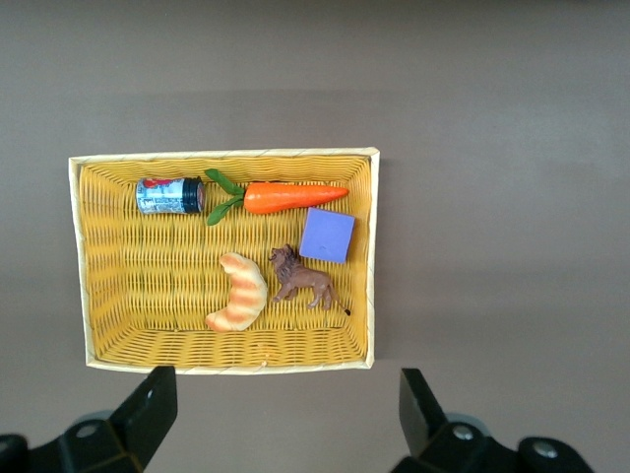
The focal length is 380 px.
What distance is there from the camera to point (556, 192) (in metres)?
0.548

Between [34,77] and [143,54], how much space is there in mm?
153

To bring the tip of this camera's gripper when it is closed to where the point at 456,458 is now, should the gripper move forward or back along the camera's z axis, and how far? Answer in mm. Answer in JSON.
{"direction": "back", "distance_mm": 70}

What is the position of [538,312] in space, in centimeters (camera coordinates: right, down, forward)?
(33.4, 11.3, 56.9)

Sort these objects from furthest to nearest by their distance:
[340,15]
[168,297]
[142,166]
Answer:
1. [168,297]
2. [340,15]
3. [142,166]

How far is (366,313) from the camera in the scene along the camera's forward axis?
0.501m

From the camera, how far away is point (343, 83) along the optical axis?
527 millimetres

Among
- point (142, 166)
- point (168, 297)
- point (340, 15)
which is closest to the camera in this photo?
point (142, 166)

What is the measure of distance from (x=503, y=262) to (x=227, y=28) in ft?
1.684

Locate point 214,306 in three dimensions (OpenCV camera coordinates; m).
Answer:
(-0.152, 0.102, 0.559)

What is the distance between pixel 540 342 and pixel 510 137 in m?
0.311

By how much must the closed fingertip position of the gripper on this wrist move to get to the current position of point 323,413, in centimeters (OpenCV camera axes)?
(2.0, 21.1, 42.1)

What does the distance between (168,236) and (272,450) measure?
367 millimetres

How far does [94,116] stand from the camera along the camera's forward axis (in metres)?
0.528

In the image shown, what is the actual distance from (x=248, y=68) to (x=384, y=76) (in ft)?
0.617

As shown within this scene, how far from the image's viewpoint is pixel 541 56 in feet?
1.724

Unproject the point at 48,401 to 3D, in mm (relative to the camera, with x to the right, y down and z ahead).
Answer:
(-411, 251, 578)

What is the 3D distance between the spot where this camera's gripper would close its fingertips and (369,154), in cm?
36.7

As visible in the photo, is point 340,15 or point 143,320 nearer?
point 340,15

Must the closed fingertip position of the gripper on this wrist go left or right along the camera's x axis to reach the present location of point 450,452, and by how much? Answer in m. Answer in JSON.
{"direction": "right", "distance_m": 0.045}

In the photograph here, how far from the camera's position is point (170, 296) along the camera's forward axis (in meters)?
0.557

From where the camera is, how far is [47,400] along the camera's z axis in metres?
0.578

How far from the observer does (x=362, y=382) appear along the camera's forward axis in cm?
57.9

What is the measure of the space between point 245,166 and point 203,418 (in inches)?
15.37

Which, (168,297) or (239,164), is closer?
(239,164)

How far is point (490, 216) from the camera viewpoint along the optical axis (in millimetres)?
551
